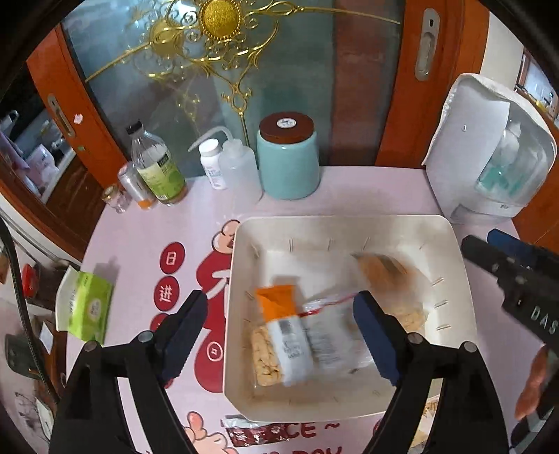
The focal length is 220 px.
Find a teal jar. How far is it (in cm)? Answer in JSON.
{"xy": [288, 164], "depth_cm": 32.2}
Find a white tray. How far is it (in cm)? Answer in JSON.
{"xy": [342, 220], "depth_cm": 27.2}
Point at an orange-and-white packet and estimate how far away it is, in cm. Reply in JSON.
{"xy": [283, 325], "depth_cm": 24.4}
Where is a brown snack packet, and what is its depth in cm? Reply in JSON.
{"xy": [384, 272], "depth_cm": 26.2}
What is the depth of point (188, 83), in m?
0.30
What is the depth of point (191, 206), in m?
0.41
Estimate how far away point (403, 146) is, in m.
0.40
